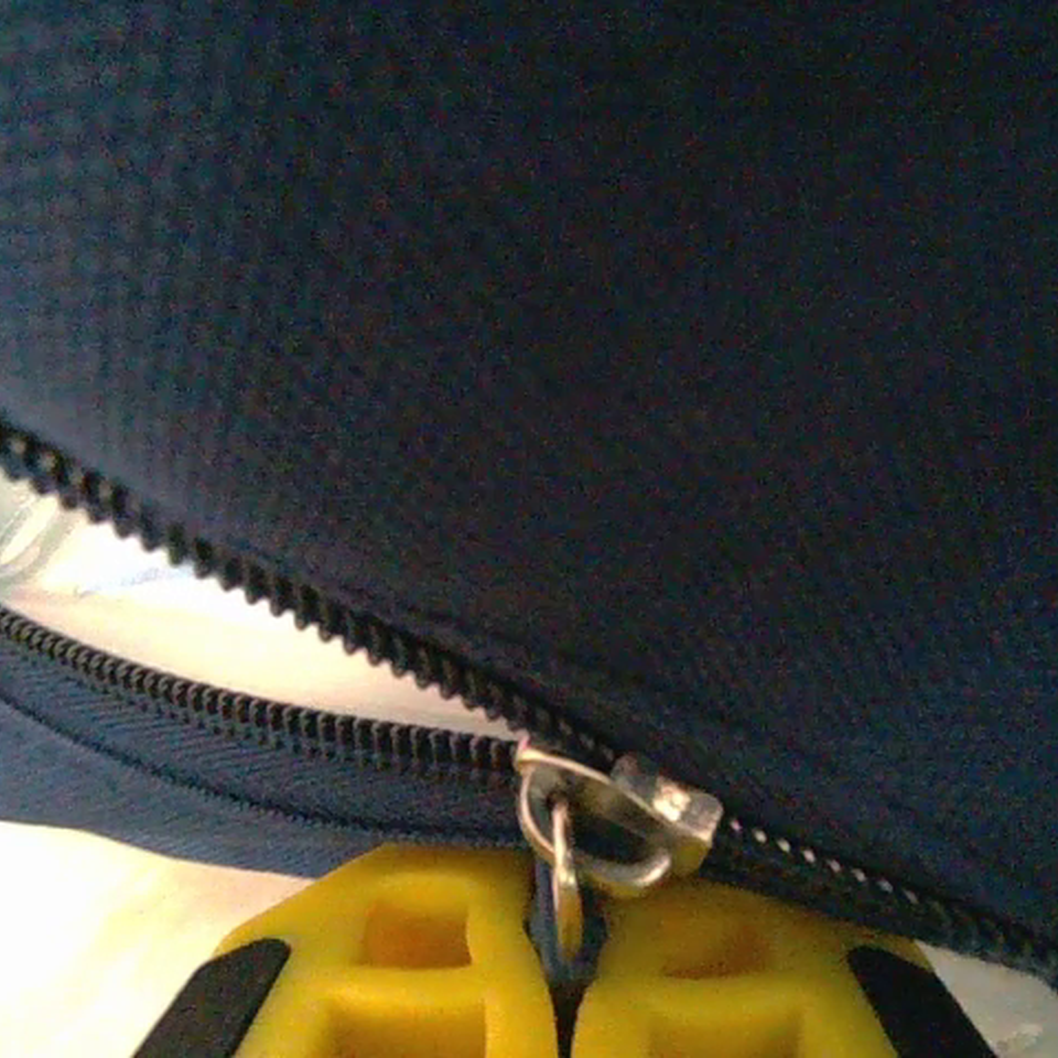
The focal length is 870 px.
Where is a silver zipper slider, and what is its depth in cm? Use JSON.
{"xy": [671, 821], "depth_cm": 6.6}
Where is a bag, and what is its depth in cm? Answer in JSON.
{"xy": [327, 340], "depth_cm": 5.5}
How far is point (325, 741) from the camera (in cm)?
8.4
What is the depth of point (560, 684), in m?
0.07
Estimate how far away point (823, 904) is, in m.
0.07
